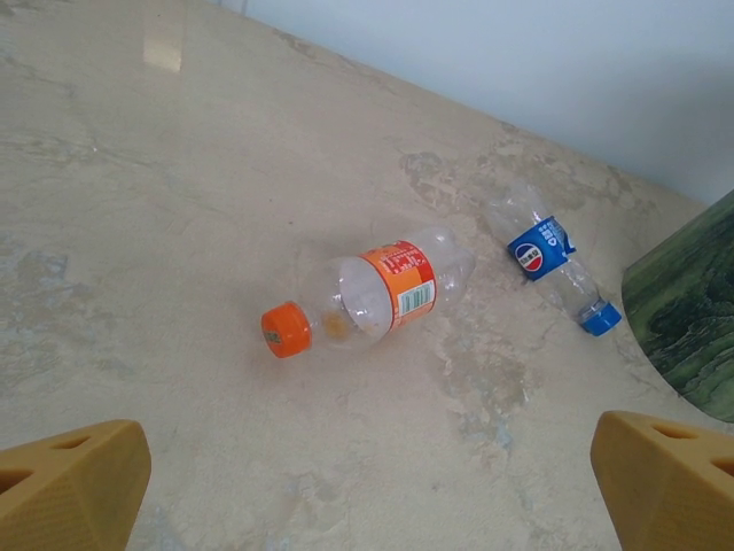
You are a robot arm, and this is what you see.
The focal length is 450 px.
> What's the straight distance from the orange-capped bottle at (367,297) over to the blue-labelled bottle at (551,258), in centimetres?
19.8 cm
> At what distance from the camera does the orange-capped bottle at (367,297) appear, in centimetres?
28.0 cm
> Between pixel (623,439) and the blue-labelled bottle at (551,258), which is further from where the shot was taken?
the blue-labelled bottle at (551,258)
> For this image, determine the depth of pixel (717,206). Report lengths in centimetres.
39.9 cm
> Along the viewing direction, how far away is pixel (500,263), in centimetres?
42.3 cm
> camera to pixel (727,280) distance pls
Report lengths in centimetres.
36.5 cm
